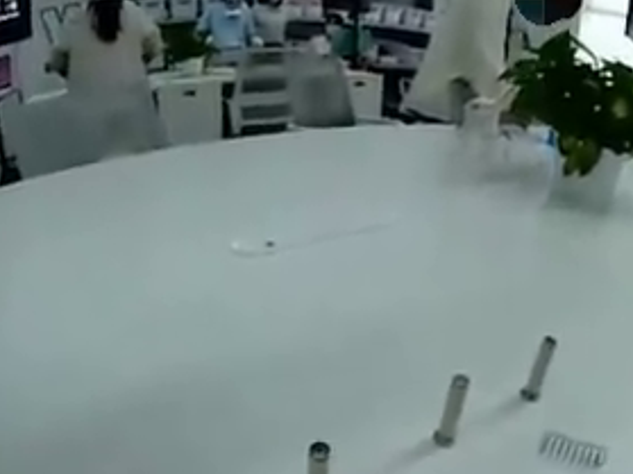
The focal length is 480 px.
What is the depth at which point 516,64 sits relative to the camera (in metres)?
0.864

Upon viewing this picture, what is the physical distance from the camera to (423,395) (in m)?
0.363

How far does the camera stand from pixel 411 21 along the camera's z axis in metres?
5.626

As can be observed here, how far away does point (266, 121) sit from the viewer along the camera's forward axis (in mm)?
2985

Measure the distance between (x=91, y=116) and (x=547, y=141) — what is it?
54.11 inches

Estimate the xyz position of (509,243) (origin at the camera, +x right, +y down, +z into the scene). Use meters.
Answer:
(0.273, 0.003, 0.649)

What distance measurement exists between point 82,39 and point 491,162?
2081 mm

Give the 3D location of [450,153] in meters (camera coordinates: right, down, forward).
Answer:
(0.322, -0.214, 1.142)

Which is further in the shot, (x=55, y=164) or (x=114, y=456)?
(x=55, y=164)

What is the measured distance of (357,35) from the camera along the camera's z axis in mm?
4242

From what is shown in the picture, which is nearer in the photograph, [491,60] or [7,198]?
[7,198]

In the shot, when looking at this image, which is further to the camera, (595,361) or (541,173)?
(541,173)

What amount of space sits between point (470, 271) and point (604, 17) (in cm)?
598.5

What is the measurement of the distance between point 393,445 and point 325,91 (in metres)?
2.660

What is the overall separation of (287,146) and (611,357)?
0.855 meters

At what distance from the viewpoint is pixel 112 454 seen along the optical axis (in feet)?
0.969

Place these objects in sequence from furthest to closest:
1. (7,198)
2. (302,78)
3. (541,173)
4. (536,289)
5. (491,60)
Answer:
(302,78) > (491,60) > (541,173) > (7,198) > (536,289)

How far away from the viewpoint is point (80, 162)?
1.169 metres

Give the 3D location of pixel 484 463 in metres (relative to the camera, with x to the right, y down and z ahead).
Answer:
(0.117, 0.156, 0.295)

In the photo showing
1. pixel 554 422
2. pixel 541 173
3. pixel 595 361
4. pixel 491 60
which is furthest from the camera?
pixel 491 60

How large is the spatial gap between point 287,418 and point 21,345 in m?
0.286

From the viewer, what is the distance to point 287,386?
36.9cm

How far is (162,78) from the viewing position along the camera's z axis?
319.5 centimetres
